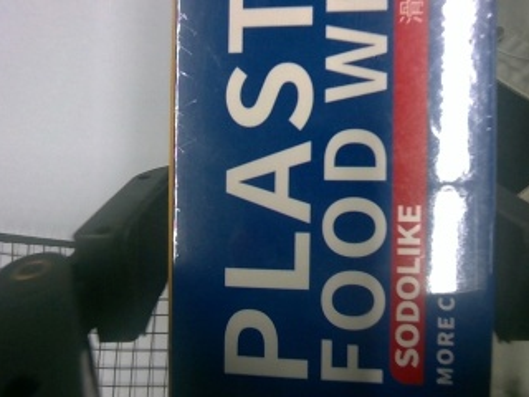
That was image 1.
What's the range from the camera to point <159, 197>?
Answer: Around 89 millimeters.
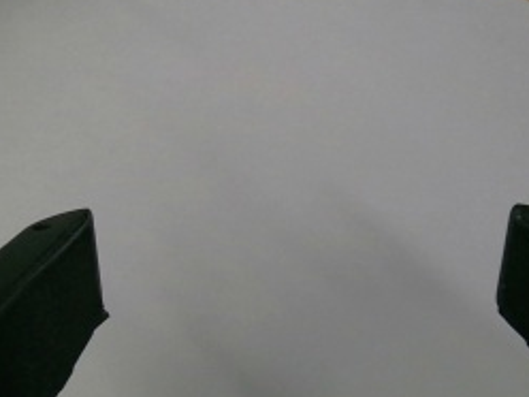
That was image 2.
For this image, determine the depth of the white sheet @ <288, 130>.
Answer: Roughly 223 millimeters from the viewpoint.
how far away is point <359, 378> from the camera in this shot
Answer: I'd estimate 173 millimeters.
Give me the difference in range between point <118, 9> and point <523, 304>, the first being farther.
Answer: 159 millimeters behind.
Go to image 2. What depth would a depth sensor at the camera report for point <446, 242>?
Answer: The camera is 205 millimeters from point <446, 242>.
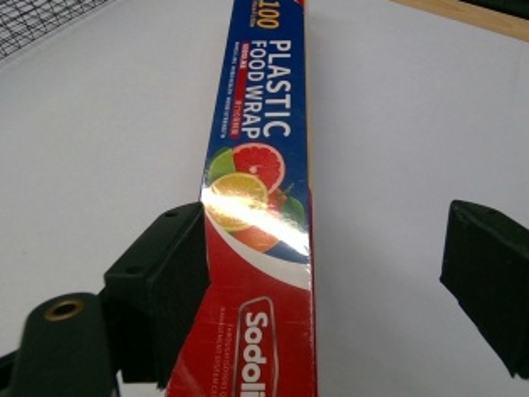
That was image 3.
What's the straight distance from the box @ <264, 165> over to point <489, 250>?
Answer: Somewhere around 115 millimeters.
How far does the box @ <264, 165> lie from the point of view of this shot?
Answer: 176 millimeters, roughly.
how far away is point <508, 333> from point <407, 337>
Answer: About 120 millimeters, straight-line.
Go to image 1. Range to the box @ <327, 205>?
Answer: Estimated at 71 millimeters.
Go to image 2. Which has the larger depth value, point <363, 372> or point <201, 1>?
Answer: Looks like point <201, 1>.
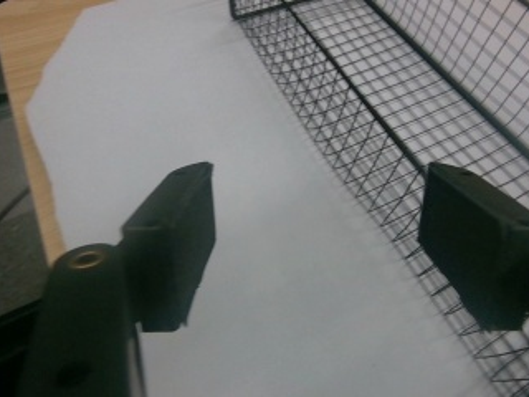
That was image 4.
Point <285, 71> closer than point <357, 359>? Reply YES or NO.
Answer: NO.
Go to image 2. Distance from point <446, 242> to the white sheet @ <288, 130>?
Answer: Looks like 88 millimeters.
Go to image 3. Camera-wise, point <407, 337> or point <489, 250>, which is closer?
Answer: Point <489, 250>, I think.
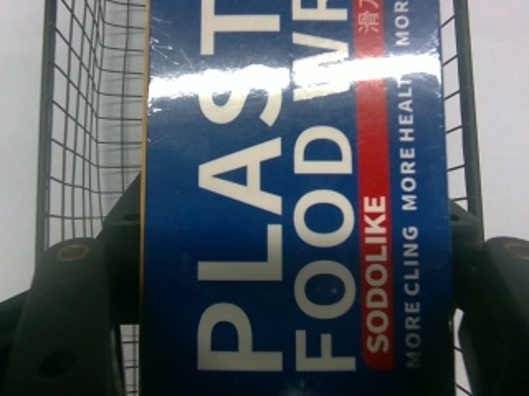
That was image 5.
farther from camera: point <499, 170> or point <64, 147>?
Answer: point <499, 170>
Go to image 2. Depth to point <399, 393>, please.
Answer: It's 172 millimeters away.
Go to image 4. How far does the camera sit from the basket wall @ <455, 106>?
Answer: 285 millimeters or so.
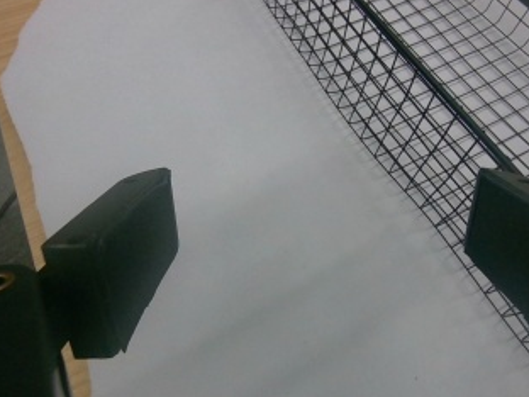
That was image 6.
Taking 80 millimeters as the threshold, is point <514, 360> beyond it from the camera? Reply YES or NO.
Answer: YES.
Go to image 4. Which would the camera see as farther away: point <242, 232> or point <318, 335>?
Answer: Point <242, 232>, I'd say.
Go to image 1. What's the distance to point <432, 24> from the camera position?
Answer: 68 millimeters or so.
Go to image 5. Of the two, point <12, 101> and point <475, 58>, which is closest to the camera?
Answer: Point <12, 101> sits closer.
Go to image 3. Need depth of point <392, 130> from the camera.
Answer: About 260 millimeters.
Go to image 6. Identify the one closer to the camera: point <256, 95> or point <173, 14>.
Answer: Point <256, 95> is closer to the camera.
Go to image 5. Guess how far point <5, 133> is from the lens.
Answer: The depth is 185 millimeters.
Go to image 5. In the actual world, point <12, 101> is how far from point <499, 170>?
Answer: Estimated: 277 millimeters.
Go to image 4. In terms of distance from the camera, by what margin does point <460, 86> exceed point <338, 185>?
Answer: Estimated 44 millimeters.
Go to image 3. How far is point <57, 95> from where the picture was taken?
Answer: 300 millimeters from the camera.
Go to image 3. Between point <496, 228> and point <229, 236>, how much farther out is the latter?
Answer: Approximately 80 millimeters.
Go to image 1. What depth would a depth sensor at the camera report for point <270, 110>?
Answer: Depth: 73 millimeters.
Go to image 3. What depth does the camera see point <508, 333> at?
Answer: The camera is 71 millimeters from point <508, 333>.
